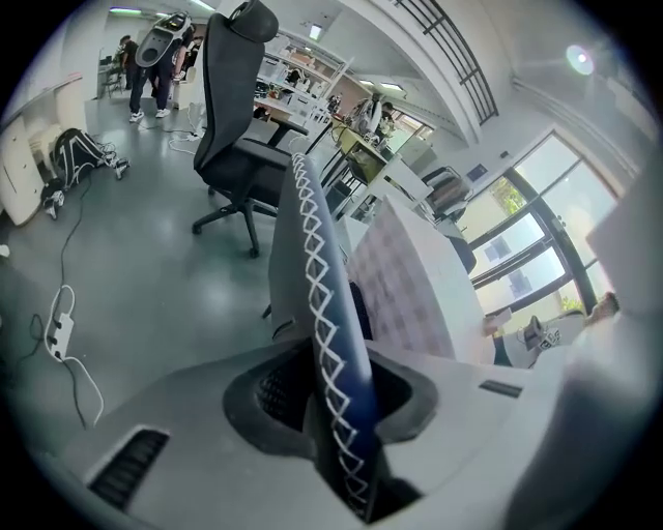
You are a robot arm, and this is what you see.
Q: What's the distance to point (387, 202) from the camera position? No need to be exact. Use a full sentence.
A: The estimated depth of point (387, 202) from the camera is 0.44 m.
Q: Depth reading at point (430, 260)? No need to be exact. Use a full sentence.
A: Looking through the camera, point (430, 260) is about 0.39 m away.
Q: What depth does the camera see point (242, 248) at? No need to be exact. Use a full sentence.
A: From where the picture was taken, point (242, 248) is about 0.89 m away.
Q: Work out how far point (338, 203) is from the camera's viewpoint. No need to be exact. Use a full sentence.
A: In this image, the depth of point (338, 203) is roughly 1.43 m.
